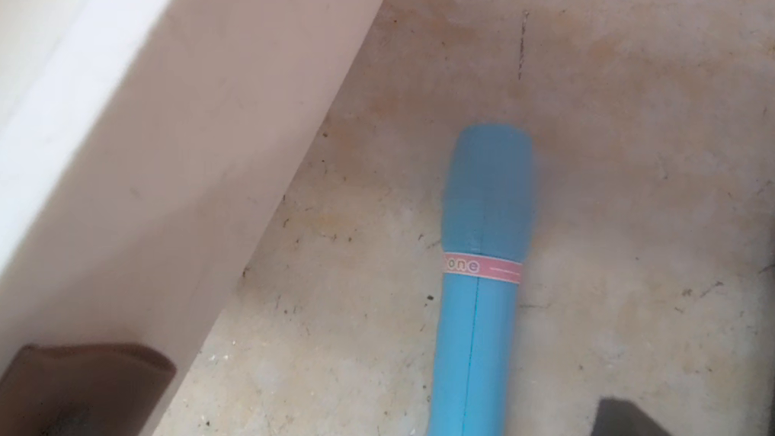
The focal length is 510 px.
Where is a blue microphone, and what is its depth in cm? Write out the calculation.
Location: (507, 203)
Opposite edges: (434, 372), (506, 378)
Size in pixels = √((506 − 434)² + (378 − 372)²) = 72 px
True size ≈ 3.3 cm
Distance = focal length × true size ÷ size in pixels = 510 × 3.3 ÷ 72 = 23.4 cm
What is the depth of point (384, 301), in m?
0.279
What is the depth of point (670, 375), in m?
0.240
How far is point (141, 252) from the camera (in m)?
0.105
